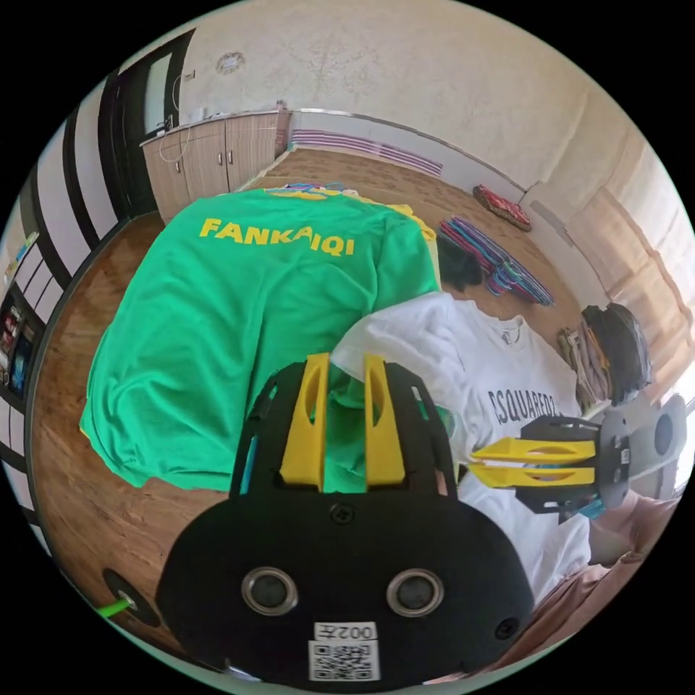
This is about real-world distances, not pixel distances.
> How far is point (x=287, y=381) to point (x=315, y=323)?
roughly 10.1 in
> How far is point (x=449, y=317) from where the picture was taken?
roughly 15.9 in
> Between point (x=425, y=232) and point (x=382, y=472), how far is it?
roughly 25.9 in
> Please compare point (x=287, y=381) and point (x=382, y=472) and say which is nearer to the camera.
point (x=382, y=472)
